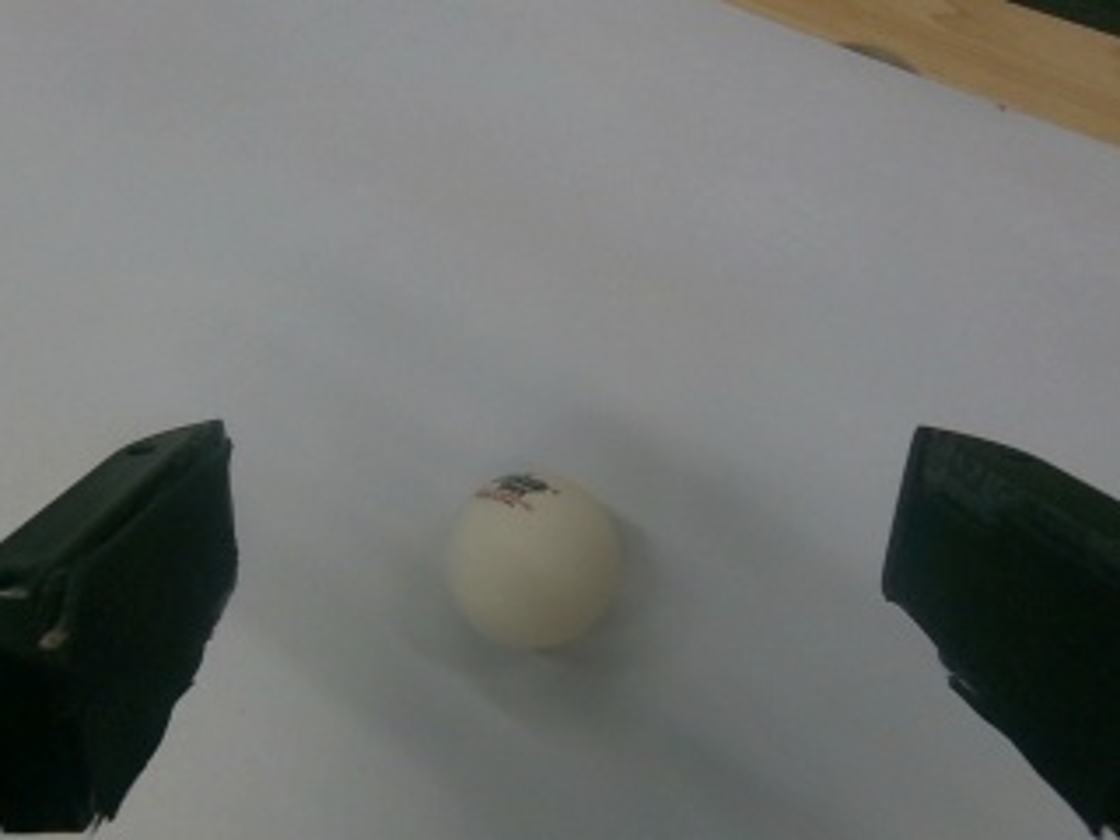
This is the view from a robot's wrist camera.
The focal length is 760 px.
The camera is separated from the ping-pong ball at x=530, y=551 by 16.2 cm.
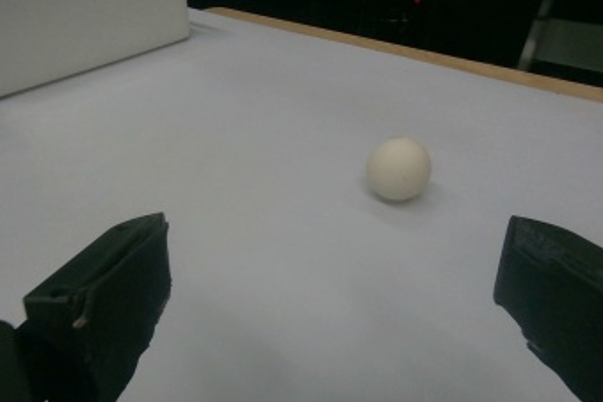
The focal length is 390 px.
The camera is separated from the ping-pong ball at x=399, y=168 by 23.2 cm.
